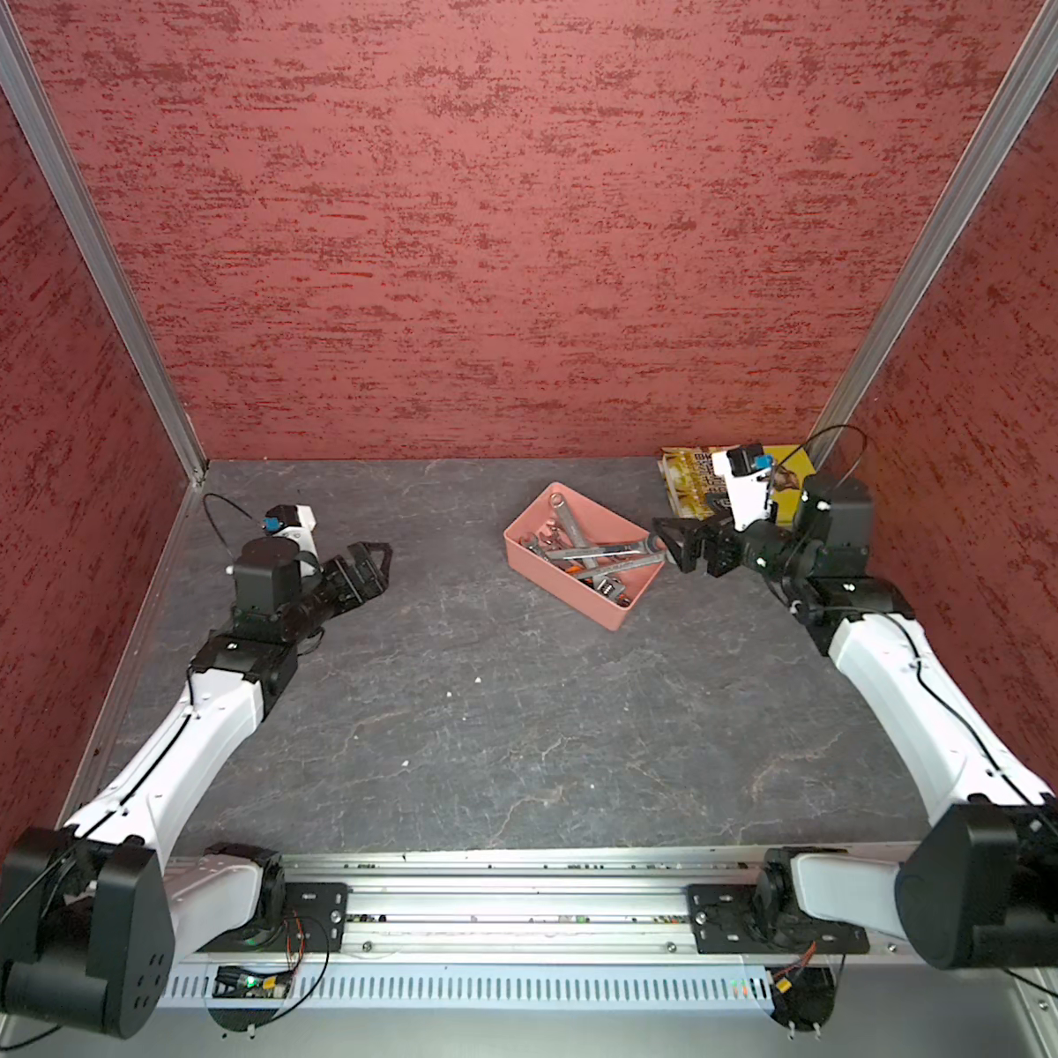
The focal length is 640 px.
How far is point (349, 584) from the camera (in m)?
0.739
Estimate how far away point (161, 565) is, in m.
1.147
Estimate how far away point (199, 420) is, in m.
1.192
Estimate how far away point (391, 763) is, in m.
0.880
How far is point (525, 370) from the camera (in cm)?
110.1
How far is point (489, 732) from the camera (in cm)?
90.2
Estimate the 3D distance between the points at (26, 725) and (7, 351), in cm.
46.1
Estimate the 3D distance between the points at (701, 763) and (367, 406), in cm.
80.0
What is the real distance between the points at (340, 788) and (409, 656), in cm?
21.1
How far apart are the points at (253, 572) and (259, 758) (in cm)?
38.3
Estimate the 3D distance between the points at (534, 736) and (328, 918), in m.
0.340
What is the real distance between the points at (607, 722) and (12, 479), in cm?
83.7
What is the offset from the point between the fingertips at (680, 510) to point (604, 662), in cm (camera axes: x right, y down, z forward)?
-6.3, 22.8, 16.2
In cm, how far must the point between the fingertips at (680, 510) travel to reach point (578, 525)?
29.3
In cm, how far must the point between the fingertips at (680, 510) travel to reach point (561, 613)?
29.7
